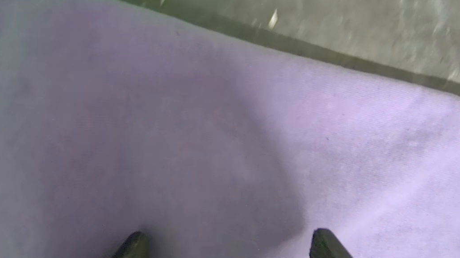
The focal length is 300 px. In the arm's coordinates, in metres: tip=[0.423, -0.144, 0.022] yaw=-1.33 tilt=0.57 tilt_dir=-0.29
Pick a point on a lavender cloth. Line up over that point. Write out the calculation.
Lavender cloth: pixel (62, 120)
Going straight down, the gripper lands at: (220, 244)
Offset right in the picture: about -0.048 m
Offset up in the picture: about 0.041 m
Picture right, in the arm's axes = (cos(yaw), sin(yaw)) = (cos(-1.33), sin(-1.33)) = (0.238, -0.971)
Picture up, in the arm's axes = (-sin(yaw), cos(yaw)) = (0.971, 0.238)
Move = offset right * picture right + offset up * picture up = -0.048 * (0.238, -0.971) + 0.041 * (0.971, 0.238) = (0.028, 0.056) m
New position = tip + move = (0.423, -0.144) + (0.028, 0.056) = (0.451, -0.088) m
Distance to move = sqrt(0.028^2 + 0.056^2) = 0.063 m
Lined up before moving (within 0.02 m)? 0.063 >= 0.02, so no
